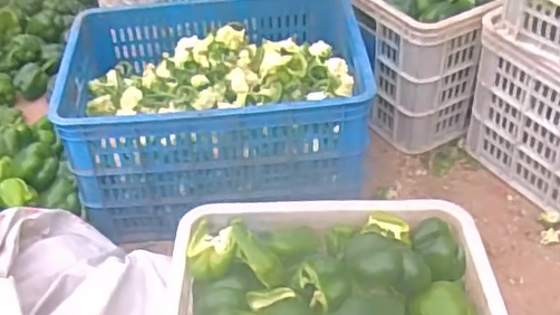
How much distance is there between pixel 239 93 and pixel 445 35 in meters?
0.37

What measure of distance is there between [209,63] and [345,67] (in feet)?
0.81

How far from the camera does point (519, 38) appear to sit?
1099 mm

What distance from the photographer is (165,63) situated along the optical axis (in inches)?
48.70

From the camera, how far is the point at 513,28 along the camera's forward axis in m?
1.10

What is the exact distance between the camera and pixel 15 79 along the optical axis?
5.030ft

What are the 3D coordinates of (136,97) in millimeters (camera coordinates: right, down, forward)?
(-260, -108, 1194)

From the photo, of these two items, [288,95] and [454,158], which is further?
[454,158]

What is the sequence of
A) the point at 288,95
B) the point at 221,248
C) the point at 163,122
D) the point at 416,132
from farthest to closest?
the point at 416,132 → the point at 288,95 → the point at 163,122 → the point at 221,248

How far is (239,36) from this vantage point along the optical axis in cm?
123.8

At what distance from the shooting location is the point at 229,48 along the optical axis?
4.038 ft

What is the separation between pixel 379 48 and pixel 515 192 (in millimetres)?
365

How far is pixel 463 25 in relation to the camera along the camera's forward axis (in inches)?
46.73

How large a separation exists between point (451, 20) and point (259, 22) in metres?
0.36

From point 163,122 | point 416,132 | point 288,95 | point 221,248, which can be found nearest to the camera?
point 221,248

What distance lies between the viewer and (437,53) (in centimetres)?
121.3

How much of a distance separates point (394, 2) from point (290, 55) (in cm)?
21.7

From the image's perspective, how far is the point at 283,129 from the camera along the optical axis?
107.3 centimetres

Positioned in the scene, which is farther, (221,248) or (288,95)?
(288,95)

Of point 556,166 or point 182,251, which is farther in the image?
point 556,166

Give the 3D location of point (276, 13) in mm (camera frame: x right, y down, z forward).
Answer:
(-9, -279, 1311)

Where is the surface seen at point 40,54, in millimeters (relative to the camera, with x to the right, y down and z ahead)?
(-580, -251, 1584)

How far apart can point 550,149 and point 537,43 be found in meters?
0.19
